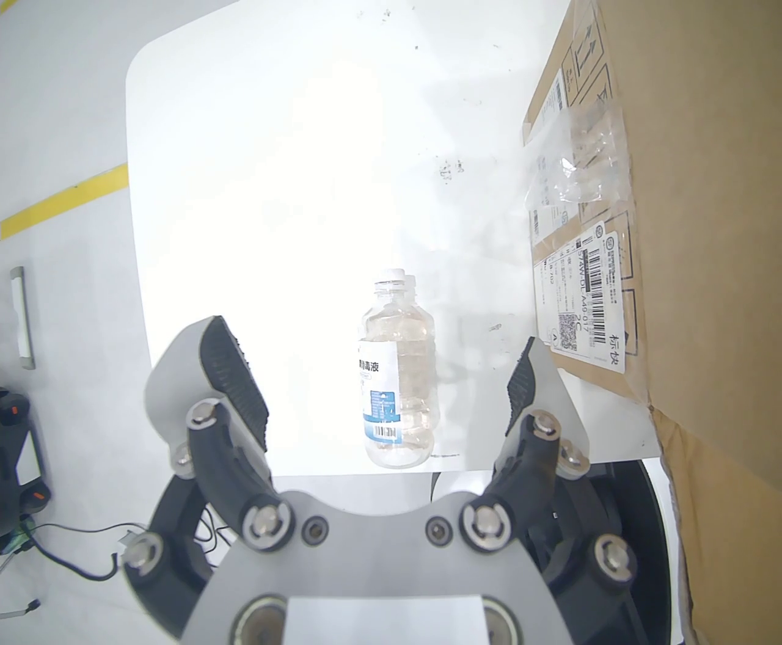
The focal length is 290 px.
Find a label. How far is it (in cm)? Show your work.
Location: (579, 281)
Endpoints: (574, 238), (584, 361)
Size in the image = √((584 - 574)² + (361 - 238)²) = 123 px
True size ≈ 8.2 cm
Depth = focal length × true size / size in the image = 290 × 8.2 / 123 = 19.3 cm
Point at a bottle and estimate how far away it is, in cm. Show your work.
Location: (398, 332)
Endpoints: (392, 269), (401, 467)
Size in the image = √((401 - 392)² + (467 - 269)²) = 198 px
True size ≈ 17.8 cm
Depth = focal length × true size / size in the image = 290 × 17.8 / 198 = 26.1 cm
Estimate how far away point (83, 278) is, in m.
1.14
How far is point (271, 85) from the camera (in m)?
0.32
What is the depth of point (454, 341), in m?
0.30
